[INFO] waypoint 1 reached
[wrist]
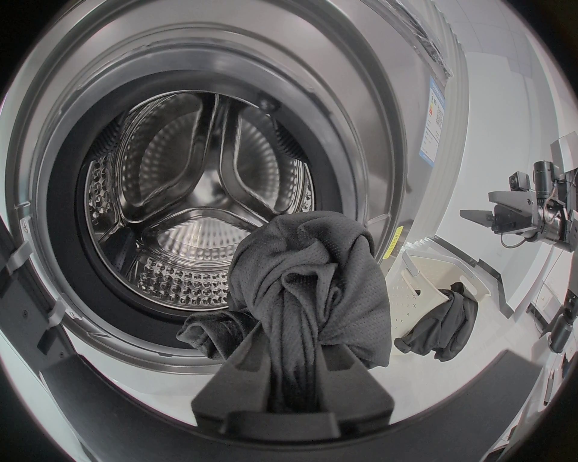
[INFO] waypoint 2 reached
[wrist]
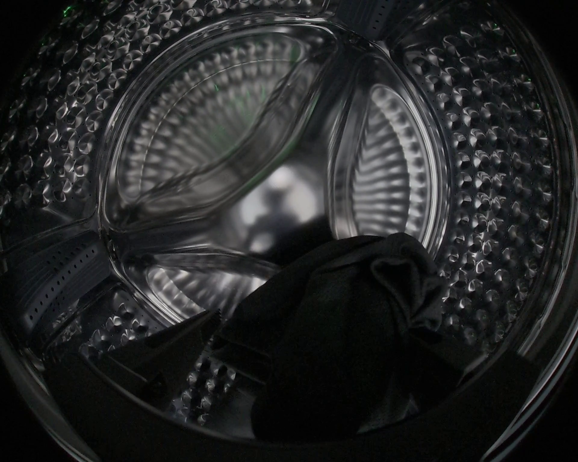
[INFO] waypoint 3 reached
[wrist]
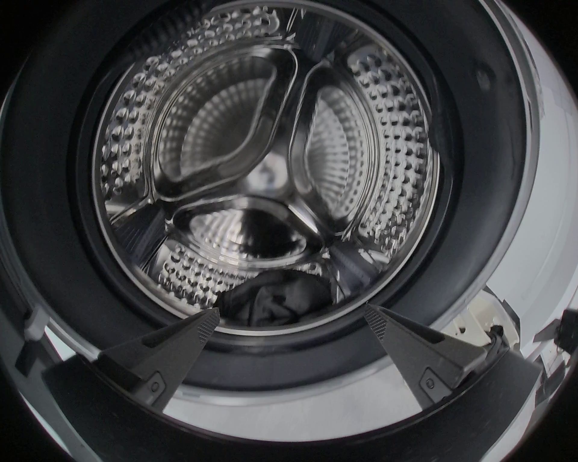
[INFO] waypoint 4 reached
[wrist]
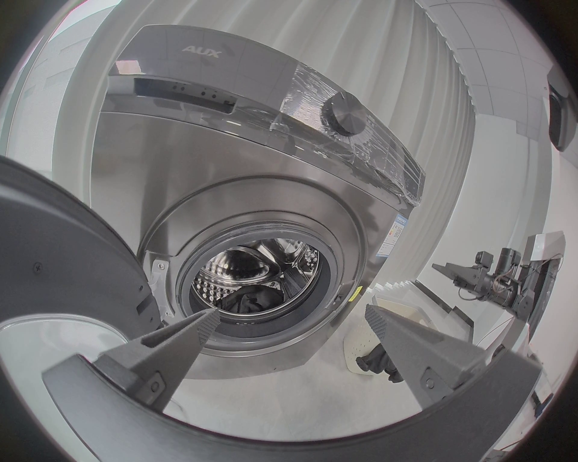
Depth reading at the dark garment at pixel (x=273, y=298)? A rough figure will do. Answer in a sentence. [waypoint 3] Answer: The dark garment at pixel (x=273, y=298) sits 0.23 m from the camera.
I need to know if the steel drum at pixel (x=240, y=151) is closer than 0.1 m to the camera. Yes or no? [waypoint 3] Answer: no
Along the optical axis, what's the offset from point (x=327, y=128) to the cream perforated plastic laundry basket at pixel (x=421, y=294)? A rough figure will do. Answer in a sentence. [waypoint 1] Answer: The depth gap between point (x=327, y=128) and the farther cream perforated plastic laundry basket at pixel (x=421, y=294) is 0.25 m.
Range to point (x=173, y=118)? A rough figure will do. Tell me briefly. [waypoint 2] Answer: The picture puts point (x=173, y=118) at a depth of 0.13 m.
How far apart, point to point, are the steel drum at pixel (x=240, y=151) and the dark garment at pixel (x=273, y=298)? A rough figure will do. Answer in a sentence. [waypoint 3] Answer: Taking depth into account, the steel drum at pixel (x=240, y=151) and the dark garment at pixel (x=273, y=298) are 0.25 m apart.
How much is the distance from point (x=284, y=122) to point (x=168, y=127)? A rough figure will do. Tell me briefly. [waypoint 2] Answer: The distance of point (x=284, y=122) from point (x=168, y=127) is about 0.14 m.
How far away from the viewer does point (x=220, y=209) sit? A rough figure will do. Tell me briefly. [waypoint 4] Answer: The scene depth at point (x=220, y=209) is 0.19 m.
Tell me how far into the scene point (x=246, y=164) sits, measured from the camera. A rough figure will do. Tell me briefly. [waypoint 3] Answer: The distance between the lens and point (x=246, y=164) is 0.26 m.
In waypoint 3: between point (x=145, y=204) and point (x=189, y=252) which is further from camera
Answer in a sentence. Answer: Ranking point (x=145, y=204) and point (x=189, y=252) by depth, the farther comes out as point (x=189, y=252).
